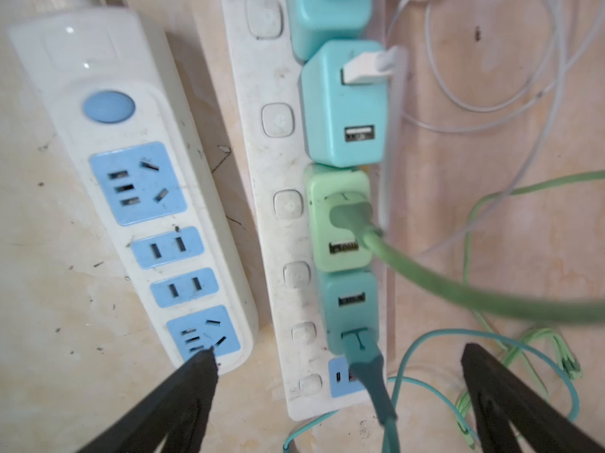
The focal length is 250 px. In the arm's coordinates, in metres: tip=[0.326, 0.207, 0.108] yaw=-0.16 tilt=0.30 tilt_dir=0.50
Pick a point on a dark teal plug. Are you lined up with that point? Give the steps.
Dark teal plug: pixel (351, 310)
Where the gripper would land: (324, 321)
Offset right in the picture ≈ 0.013 m
Offset up in the picture ≈ 0.004 m
Picture right, in the arm's axes = (cos(yaw), sin(yaw)) = (cos(-0.16), sin(-0.16)) = (0.987, -0.159)
Picture up, in the arm's axes = (-sin(yaw), cos(yaw)) = (0.159, 0.987)
Move = offset right * picture right + offset up * picture up = 0.013 * (0.987, -0.159) + 0.004 * (0.159, 0.987) = (0.013, 0.002) m
Target = tip + move = (0.326, 0.207) + (0.013, 0.002) = (0.339, 0.209) m
Length of the move = sqrt(0.013^2 + 0.002^2) = 0.013 m
Lined up (within 0.02 m)? 0.013 < 0.02, so yes
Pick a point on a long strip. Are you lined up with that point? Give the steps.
Long strip: pixel (268, 219)
Where the gripper would land: (324, 321)
Offset right in the picture ≈ -0.022 m
Offset up in the picture ≈ 0.033 m
Picture right, in the arm's axes = (cos(yaw), sin(yaw)) = (cos(-0.16), sin(-0.16)) = (0.987, -0.159)
Picture up, in the arm's axes = (-sin(yaw), cos(yaw)) = (0.159, 0.987)
Move = offset right * picture right + offset up * picture up = -0.022 * (0.987, -0.159) + 0.033 * (0.159, 0.987) = (-0.016, 0.036) m
Target = tip + move = (0.326, 0.207) + (-0.016, 0.036) = (0.310, 0.243) m
Length of the move = sqrt((-0.016)^2 + 0.036^2) = 0.039 m
Lined up (within 0.02 m)? 0.039 >= 0.02, so no
